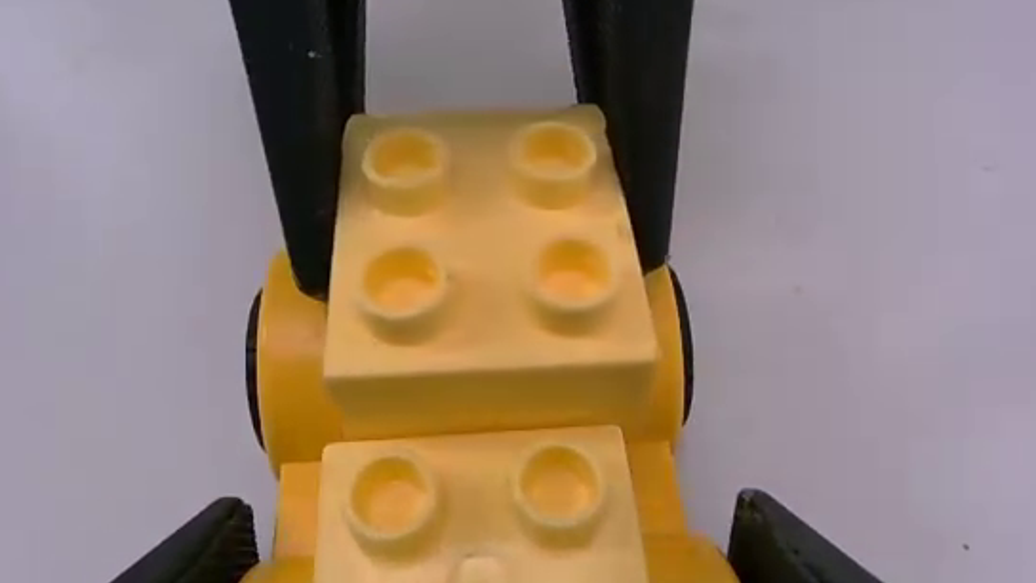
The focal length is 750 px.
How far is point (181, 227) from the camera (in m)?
0.151
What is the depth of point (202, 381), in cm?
12.9
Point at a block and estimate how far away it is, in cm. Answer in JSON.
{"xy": [478, 570], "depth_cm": 7.1}
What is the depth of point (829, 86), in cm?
17.3
